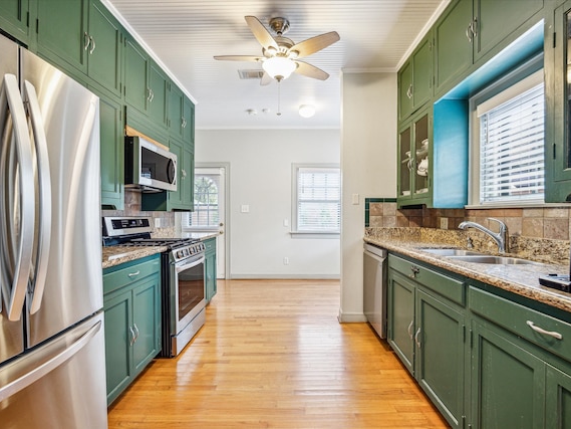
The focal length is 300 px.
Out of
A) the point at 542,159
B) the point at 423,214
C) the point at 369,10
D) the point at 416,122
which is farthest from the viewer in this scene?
the point at 423,214

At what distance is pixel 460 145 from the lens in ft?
7.98

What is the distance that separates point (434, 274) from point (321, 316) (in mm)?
1877

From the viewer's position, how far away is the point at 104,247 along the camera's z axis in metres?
2.22

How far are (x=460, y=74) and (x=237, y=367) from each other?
8.51ft

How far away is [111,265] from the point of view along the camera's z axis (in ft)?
5.40

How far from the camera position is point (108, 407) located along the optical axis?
1.78 meters

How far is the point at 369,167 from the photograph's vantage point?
3.12 meters

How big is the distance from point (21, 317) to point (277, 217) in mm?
4319

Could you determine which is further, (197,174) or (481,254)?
(197,174)

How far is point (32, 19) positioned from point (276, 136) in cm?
384

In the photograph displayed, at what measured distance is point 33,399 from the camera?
970mm

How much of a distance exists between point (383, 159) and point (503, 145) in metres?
1.15

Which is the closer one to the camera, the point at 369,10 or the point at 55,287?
the point at 55,287

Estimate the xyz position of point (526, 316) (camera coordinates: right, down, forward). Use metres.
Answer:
(0.82, 0.35, 0.99)

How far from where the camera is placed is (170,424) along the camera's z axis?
5.43 ft

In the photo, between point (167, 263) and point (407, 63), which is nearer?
point (167, 263)

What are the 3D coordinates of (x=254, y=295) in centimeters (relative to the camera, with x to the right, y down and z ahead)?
(-43, 114, 415)

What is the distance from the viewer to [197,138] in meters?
5.25

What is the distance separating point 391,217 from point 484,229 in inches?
49.2

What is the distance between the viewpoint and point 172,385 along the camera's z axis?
2019 millimetres

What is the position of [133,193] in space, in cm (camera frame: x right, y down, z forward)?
(-155, -22, 306)

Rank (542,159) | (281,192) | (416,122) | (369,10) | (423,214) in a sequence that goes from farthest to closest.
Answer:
(281,192)
(423,214)
(416,122)
(369,10)
(542,159)
